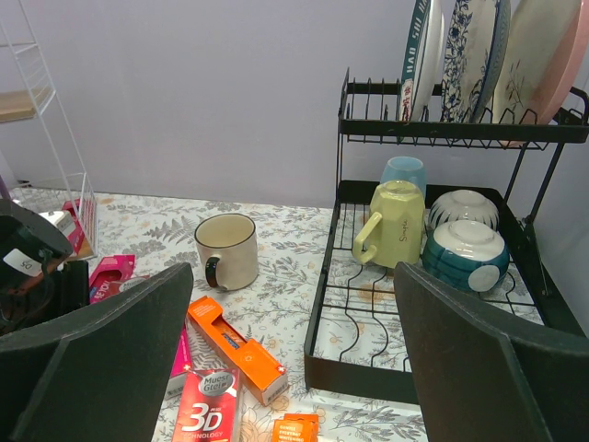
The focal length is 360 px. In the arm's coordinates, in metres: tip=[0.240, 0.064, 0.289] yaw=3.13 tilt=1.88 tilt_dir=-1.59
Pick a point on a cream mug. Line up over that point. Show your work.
Cream mug: at (225, 237)
Where the gripper would land: below the image
Gap right in the image: about -0.117 m
Gap up in the image: about 0.343 m
Image right, in the arm's axes = (cos(yaw), sin(yaw)) = (cos(3.13), sin(3.13)) = (-1.000, 0.012)
Image up, in the arm's axes = (-sin(yaw), cos(yaw)) = (-0.012, -1.000)
Move = gap right * image right + gap up * image up = -0.117 * (-1.000, 0.012) + 0.343 * (-0.012, -1.000) = (0.113, -0.344) m
New position = tip + move = (0.240, 0.064) + (0.113, -0.344) = (0.353, -0.280) m
Distance to move = sqrt(0.113^2 + (-0.344)^2) = 0.362 m
Lined up already (within 0.02 m)? 0.362 >= 0.02, so no
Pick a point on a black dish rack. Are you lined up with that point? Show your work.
Black dish rack: at (340, 375)
Where the gripper would land: below the image
Gap right in the image: about 0.037 m
Gap up in the image: about 0.111 m
Image right, in the arm's axes = (cos(yaw), sin(yaw)) = (cos(3.13), sin(3.13)) = (-1.000, 0.012)
Image up, in the arm's axes = (-sin(yaw), cos(yaw)) = (-0.012, -1.000)
Move = gap right * image right + gap up * image up = 0.037 * (-1.000, 0.012) + 0.111 * (-0.012, -1.000) = (-0.038, -0.111) m
New position = tip + move = (0.240, 0.064) + (-0.038, -0.111) = (0.202, -0.047) m
Distance to move = sqrt((-0.038)^2 + (-0.111)^2) = 0.117 m
Lined up (within 0.02 m)? 0.117 >= 0.02, so no
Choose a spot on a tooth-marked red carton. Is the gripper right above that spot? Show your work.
Tooth-marked red carton: at (212, 396)
Where the gripper would land: below the image
Gap right in the image: about -0.094 m
Gap up in the image: about 0.098 m
Image right, in the arm's axes = (cos(yaw), sin(yaw)) = (cos(3.13), sin(3.13)) = (-1.000, 0.012)
Image up, in the arm's axes = (-sin(yaw), cos(yaw)) = (-0.012, -1.000)
Move = gap right * image right + gap up * image up = -0.094 * (-1.000, 0.012) + 0.098 * (-0.012, -1.000) = (0.093, -0.099) m
New position = tip + move = (0.240, 0.064) + (0.093, -0.099) = (0.333, -0.035) m
Distance to move = sqrt(0.093^2 + (-0.099)^2) = 0.136 m
Lined up (within 0.02 m)? 0.136 >= 0.02, so no
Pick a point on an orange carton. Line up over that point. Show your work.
Orange carton: at (264, 377)
Where the gripper would land: below the image
Gap right in the image: about -0.043 m
Gap up in the image: about 0.122 m
Image right, in the arm's axes = (cos(yaw), sin(yaw)) = (cos(3.13), sin(3.13)) = (-1.000, 0.012)
Image up, in the arm's axes = (-sin(yaw), cos(yaw)) = (-0.012, -1.000)
Move = gap right * image right + gap up * image up = -0.043 * (-1.000, 0.012) + 0.122 * (-0.012, -1.000) = (0.042, -0.123) m
New position = tip + move = (0.240, 0.064) + (0.042, -0.123) = (0.282, -0.059) m
Distance to move = sqrt(0.042^2 + (-0.123)^2) = 0.130 m
Lined up already (within 0.02 m)? 0.130 >= 0.02, so no
